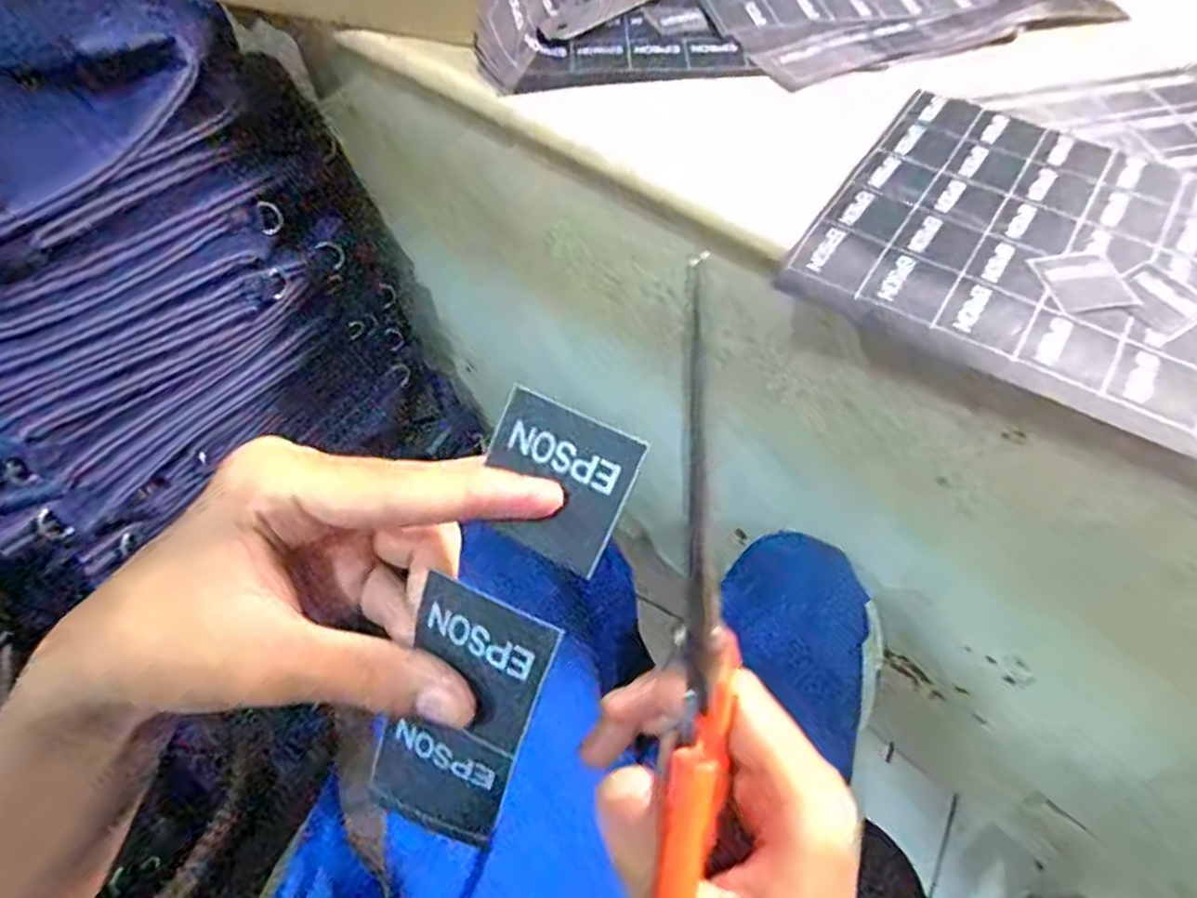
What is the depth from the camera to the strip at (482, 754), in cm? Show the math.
Edges: (497, 599), (418, 824)
Real size parallel to the image plane ≈ 6.5 cm
Size in pixels = √((497 - 418)² + (824 - 599)²) = 238 px
Focal length ≈ 700 px
Distance = focal length × real size / size in pixels = 700 × 6.5 / 238 = 19.1 cm
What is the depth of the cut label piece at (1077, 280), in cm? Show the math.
Edges: (1027, 261), (1140, 303)
Real size parallel to the image plane ≈ 6.2 cm
Size in pixels = √((1140 - 1027)² + (303 - 261)²) = 121 px
Distance = focal length × real size / size in pixels = 700 × 6.2 / 121 = 35.9 cm
